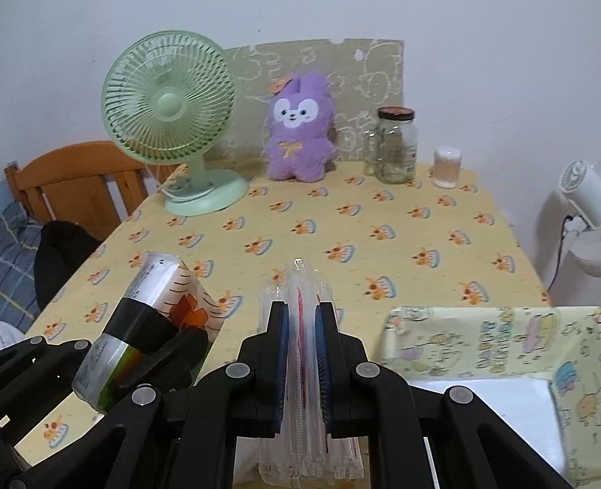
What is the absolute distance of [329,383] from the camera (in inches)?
3.06

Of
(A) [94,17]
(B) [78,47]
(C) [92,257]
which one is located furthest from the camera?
(B) [78,47]

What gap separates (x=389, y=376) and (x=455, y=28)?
675 mm

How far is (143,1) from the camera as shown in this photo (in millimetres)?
473

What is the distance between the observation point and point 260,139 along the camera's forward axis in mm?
671

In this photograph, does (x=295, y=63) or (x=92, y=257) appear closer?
(x=92, y=257)

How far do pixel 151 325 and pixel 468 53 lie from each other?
702mm

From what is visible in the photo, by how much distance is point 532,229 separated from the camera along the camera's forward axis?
674 millimetres

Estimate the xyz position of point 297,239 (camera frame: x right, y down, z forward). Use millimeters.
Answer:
(-4, -8, 437)

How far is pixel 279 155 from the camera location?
57.2 centimetres

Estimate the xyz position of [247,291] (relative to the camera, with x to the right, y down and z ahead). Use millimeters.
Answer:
(-64, 57, 357)

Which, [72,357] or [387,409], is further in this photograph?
[72,357]

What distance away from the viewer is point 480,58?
46.9cm

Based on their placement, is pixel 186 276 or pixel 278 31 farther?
pixel 278 31

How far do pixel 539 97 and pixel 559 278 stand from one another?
0.624 meters

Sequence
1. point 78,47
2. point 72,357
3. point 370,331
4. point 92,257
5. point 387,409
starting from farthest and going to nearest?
1. point 78,47
2. point 92,257
3. point 370,331
4. point 72,357
5. point 387,409

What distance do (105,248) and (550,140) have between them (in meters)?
1.007

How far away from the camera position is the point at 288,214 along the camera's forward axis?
1.624ft

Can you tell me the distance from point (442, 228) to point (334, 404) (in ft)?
1.363

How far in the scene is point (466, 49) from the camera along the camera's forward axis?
466mm

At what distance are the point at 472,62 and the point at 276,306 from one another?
0.664m

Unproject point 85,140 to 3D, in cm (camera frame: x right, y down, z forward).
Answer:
(-66.2, -31.6, 71.6)

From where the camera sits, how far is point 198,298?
126 millimetres
